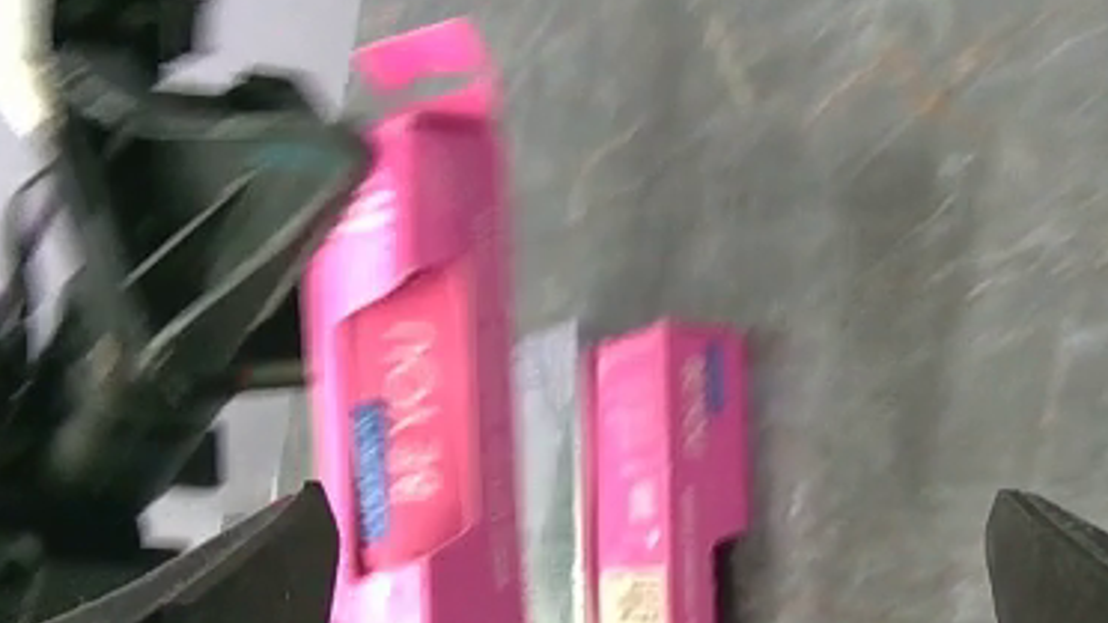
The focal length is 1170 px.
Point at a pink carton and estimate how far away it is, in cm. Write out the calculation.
Location: (406, 284)
Edges: (315, 434), (511, 424)
Size in pixels = sqrt((511 - 315)^2 + (434 - 424)^2) = 196 px
Real size ≈ 4.7 cm
Depth = focal length * real size / size in pixels = 1170 * 4.7 / 196 = 28.1 cm
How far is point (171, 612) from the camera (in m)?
0.102
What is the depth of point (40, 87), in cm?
31.8
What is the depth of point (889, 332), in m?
0.322
